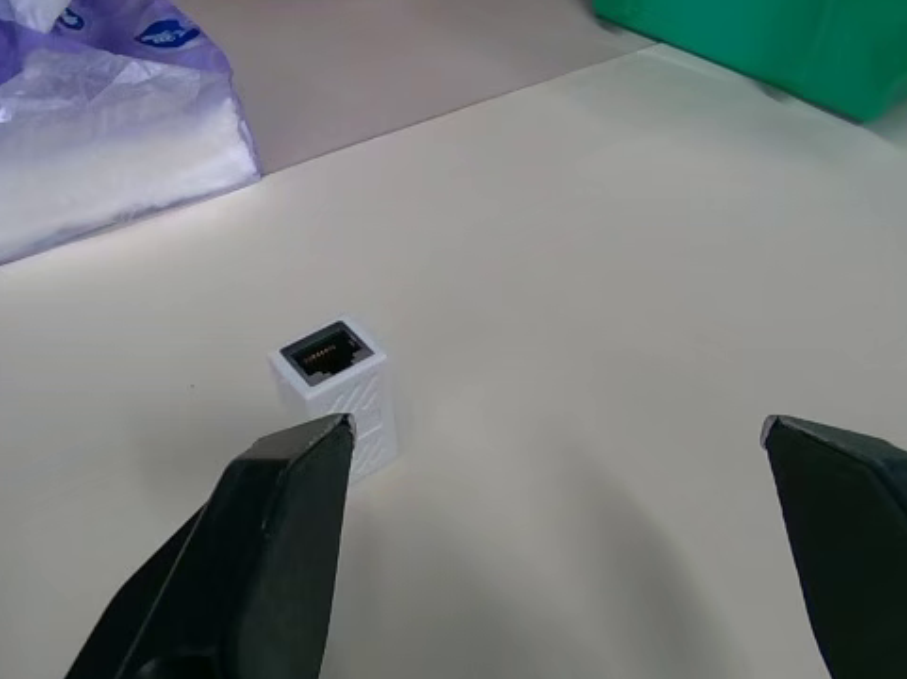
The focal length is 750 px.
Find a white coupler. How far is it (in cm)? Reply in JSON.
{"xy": [340, 387], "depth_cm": 14.8}
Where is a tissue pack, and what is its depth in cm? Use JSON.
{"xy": [59, 119], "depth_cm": 19.8}
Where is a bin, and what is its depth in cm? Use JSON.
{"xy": [806, 25], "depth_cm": 27.2}
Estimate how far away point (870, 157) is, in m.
0.266
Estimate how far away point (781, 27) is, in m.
0.279
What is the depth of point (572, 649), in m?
0.138
